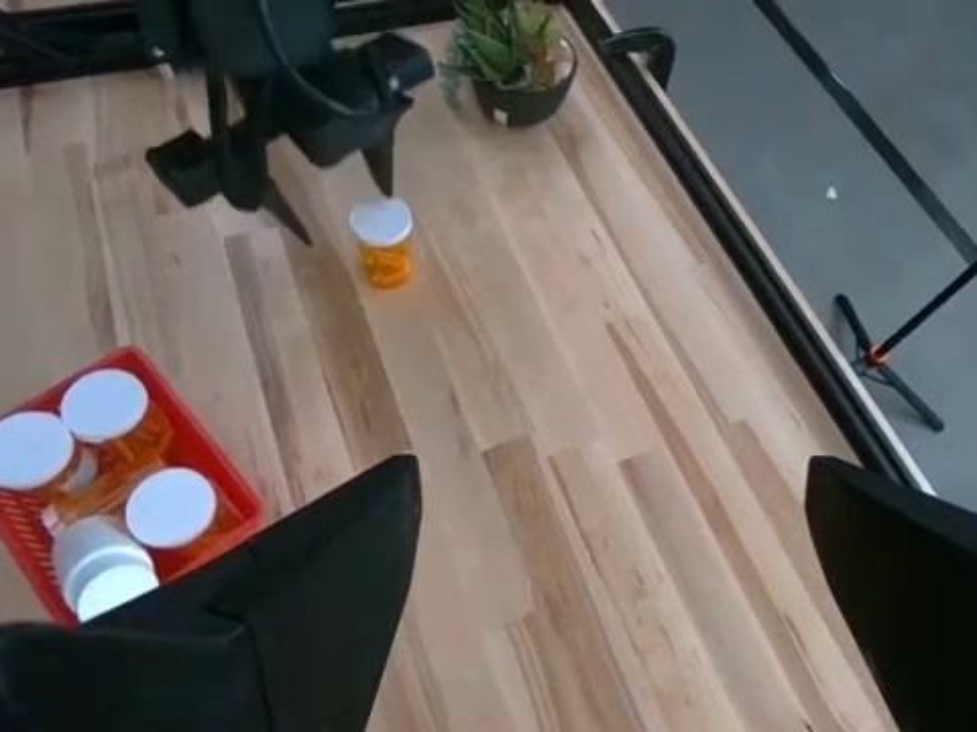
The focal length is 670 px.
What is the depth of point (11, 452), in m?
0.37
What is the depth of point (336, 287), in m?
0.53
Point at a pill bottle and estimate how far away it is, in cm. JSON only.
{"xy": [104, 568], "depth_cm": 33.5}
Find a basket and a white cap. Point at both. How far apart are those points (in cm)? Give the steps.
Basket: at (9, 507), depth ≈ 37.3 cm
White cap: at (104, 403), depth ≈ 36.9 cm
Gap across the image ≈ 8.3 cm
Depth gap = 37.3 - 36.9 = 0.4 cm
Total distance = sqrt(gap across the image^2 + depth gap^2) = sqrt(8.3^2 + 0.4^2) = 8.3 cm
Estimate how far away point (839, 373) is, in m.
0.54
